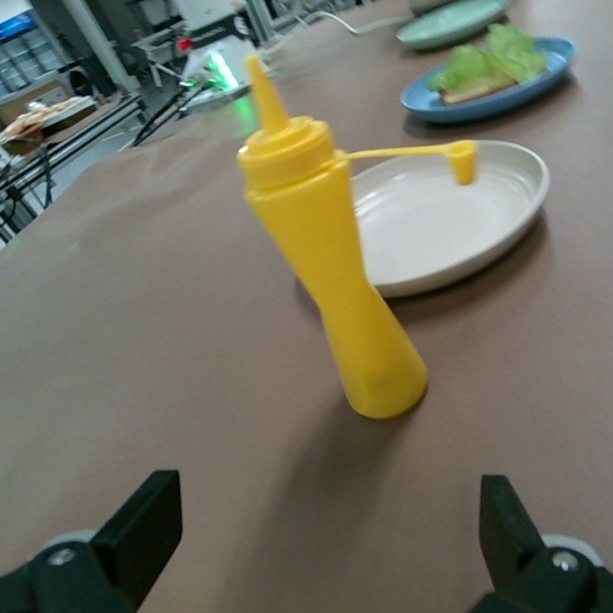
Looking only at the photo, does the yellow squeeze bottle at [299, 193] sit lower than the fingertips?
no
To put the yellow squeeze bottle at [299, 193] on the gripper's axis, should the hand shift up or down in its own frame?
up
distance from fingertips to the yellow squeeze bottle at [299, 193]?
105 millimeters
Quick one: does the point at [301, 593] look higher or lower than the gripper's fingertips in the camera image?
lower
